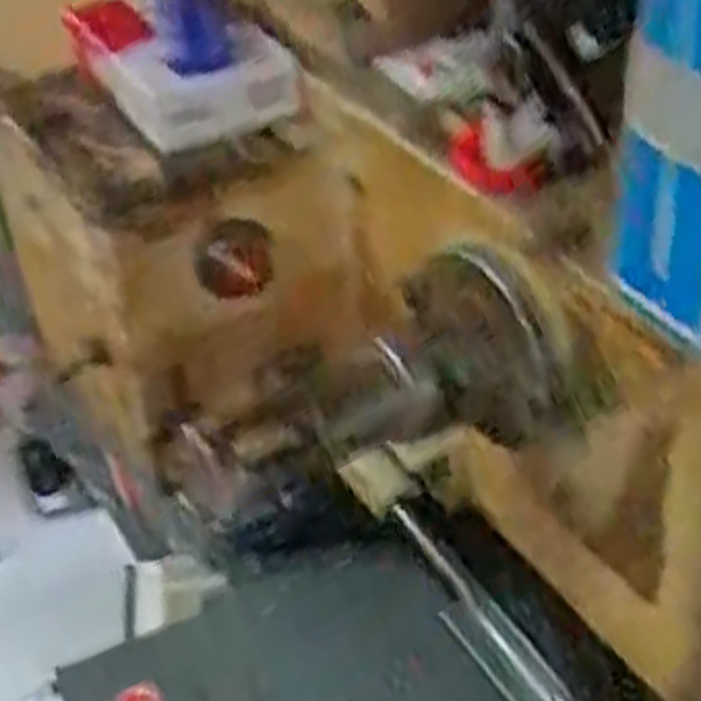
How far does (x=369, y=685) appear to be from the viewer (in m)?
0.526

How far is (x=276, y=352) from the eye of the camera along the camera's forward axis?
493mm

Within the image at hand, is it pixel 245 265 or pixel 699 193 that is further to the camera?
pixel 245 265

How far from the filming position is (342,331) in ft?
1.611

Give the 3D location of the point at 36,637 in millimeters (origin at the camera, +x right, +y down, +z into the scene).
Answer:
(-168, 154, 663)

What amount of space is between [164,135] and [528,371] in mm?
155

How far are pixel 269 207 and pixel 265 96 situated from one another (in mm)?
40

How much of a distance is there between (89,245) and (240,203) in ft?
0.185

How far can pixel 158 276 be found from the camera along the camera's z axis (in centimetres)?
46.5

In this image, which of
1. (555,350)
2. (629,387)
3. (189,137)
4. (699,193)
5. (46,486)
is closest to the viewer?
(699,193)

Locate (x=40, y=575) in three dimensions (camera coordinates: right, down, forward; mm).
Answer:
(-173, 126, 695)

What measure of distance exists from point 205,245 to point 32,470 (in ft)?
1.164

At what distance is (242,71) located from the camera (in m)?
0.447

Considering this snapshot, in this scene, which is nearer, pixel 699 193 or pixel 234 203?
pixel 699 193

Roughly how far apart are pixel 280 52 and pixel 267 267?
7.9 centimetres

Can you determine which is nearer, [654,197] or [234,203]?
[654,197]

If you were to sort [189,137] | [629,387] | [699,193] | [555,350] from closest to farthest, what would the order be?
[699,193]
[629,387]
[555,350]
[189,137]

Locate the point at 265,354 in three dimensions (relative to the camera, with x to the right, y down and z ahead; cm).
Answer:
(-3.4, 0.2, 49.3)

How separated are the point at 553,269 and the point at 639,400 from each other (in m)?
0.055

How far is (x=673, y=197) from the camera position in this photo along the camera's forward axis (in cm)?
31.0

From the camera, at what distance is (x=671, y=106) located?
298 mm

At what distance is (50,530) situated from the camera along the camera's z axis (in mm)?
718

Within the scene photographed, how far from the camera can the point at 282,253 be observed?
1.536 feet
